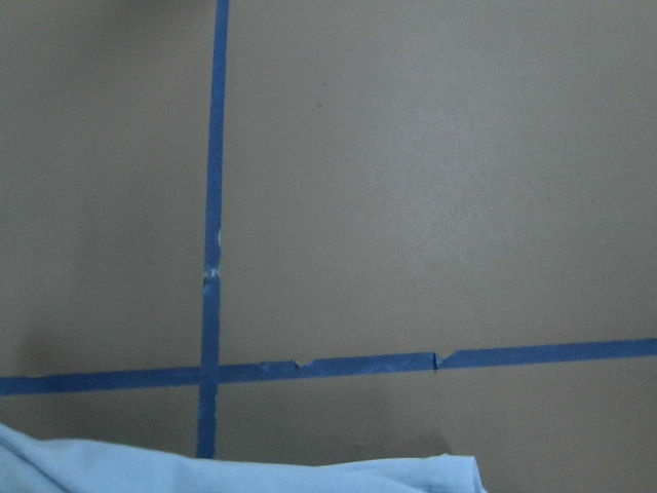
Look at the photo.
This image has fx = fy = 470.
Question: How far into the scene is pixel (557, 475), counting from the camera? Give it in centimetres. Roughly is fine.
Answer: 24 centimetres

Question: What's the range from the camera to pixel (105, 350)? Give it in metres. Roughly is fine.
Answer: 0.27 metres

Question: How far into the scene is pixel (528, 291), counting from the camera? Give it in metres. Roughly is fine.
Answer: 0.28 metres

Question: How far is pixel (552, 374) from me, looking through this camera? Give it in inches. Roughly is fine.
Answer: 10 inches

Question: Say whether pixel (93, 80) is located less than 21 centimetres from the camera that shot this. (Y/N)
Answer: N

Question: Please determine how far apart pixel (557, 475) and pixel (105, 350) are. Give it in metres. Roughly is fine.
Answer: 0.25 metres

